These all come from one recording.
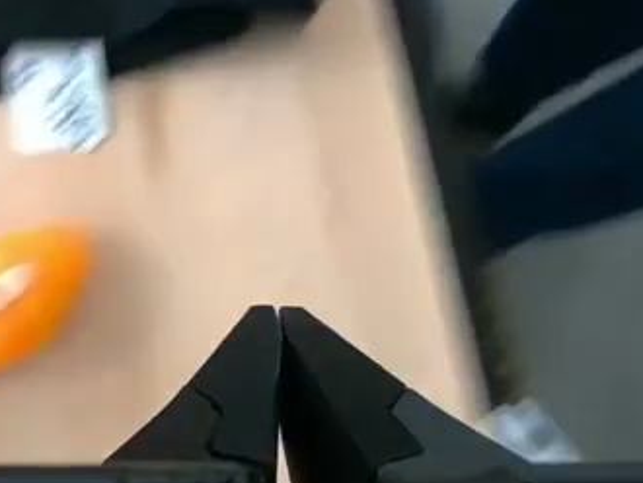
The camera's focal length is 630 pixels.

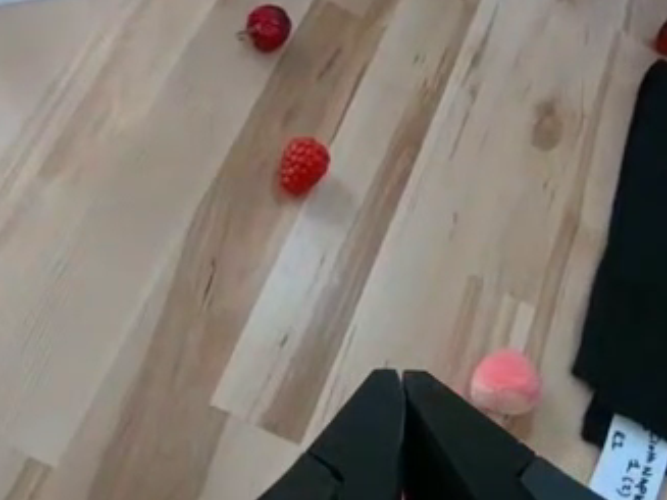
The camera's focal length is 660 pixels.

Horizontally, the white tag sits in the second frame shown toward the right.
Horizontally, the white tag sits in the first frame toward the left.
